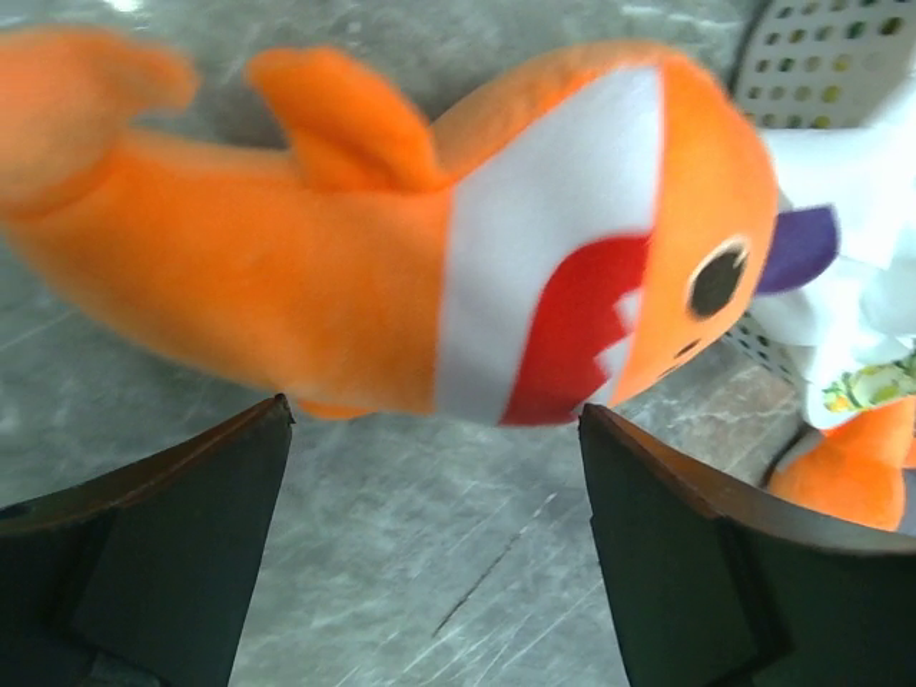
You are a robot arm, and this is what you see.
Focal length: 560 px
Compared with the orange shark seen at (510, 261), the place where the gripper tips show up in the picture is lower.
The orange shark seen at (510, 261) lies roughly 4.8 cm from the fingertips.
